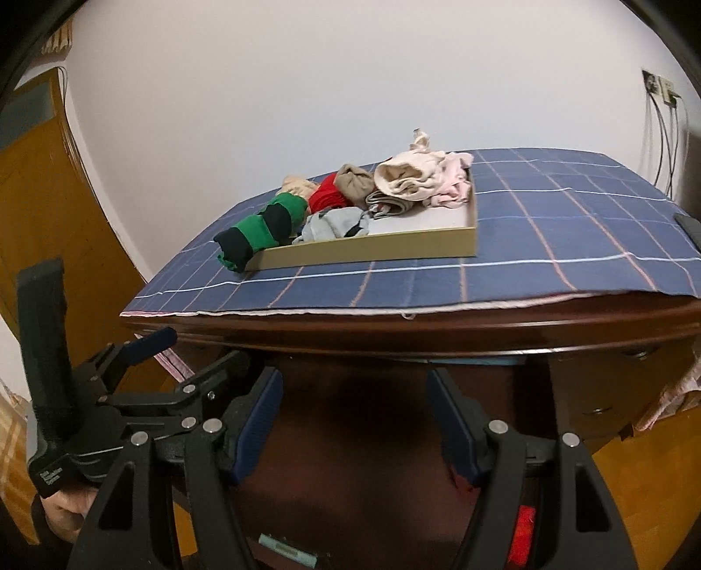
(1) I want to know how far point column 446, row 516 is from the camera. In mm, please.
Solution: The distance from the camera to point column 446, row 516 is 191 millimeters.
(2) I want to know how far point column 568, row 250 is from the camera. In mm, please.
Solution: The distance from the camera to point column 568, row 250 is 194 millimeters.
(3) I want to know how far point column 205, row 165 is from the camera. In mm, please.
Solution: The distance from the camera to point column 205, row 165 is 765 millimeters.
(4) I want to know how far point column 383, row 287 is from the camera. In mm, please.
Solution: The distance from the camera to point column 383, row 287 is 236 millimeters.
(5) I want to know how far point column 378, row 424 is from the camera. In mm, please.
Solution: The distance from the camera to point column 378, row 424 is 296 millimeters.
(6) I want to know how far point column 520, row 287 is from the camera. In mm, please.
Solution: The distance from the camera to point column 520, row 287 is 183 millimeters.
